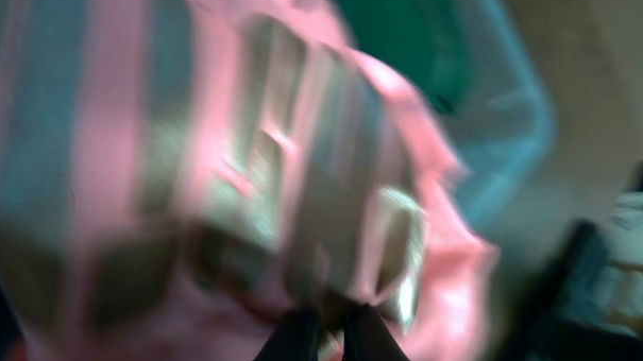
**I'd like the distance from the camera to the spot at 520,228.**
41.6 centimeters.

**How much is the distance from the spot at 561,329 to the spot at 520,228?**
11.5 centimeters.

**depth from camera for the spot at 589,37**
62.2 centimeters.

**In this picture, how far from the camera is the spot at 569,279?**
41.4 centimeters.

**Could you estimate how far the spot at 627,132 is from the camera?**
64.7 centimeters.

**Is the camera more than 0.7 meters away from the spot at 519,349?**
No.

